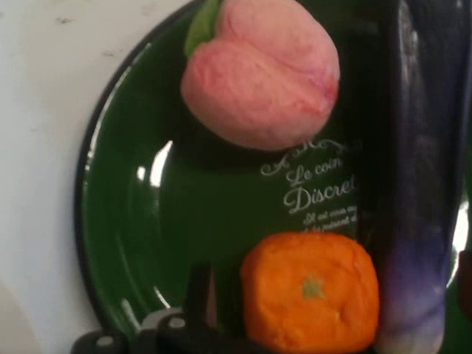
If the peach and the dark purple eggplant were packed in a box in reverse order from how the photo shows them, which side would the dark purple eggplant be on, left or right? left
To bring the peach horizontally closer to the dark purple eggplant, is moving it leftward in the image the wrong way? yes
